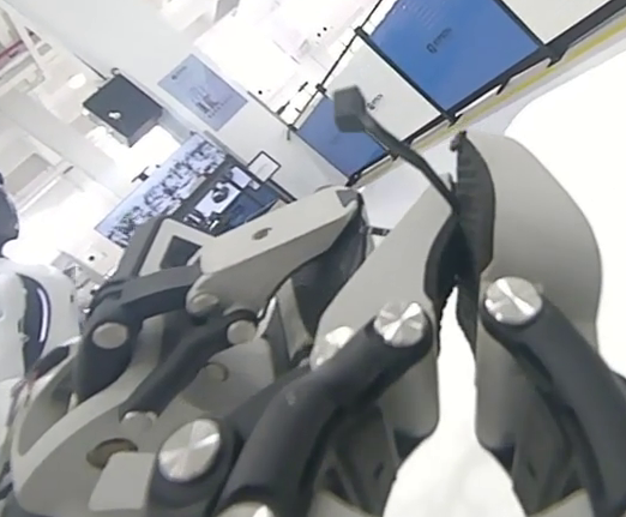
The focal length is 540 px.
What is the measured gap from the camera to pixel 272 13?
5.595m

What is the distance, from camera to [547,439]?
7.7 cm

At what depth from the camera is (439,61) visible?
315.3cm

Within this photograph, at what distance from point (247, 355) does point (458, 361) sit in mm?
257

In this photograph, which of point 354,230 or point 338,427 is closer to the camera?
point 338,427

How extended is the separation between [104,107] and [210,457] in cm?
477.4

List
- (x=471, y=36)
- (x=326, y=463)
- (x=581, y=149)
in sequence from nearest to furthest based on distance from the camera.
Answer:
(x=326, y=463)
(x=581, y=149)
(x=471, y=36)

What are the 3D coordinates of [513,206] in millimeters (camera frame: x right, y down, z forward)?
(39, -10, 99)

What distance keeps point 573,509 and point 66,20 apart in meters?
4.754

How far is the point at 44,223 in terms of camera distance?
5.545 meters

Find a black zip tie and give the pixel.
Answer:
(381, 140)

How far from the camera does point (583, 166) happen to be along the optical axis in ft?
1.328

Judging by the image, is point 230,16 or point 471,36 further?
point 230,16

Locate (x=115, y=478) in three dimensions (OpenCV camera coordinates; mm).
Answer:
(-46, 55, 177)

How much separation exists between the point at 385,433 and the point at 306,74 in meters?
5.686

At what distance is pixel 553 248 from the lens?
93mm

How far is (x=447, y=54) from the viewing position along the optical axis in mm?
3055

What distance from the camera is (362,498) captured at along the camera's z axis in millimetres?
89
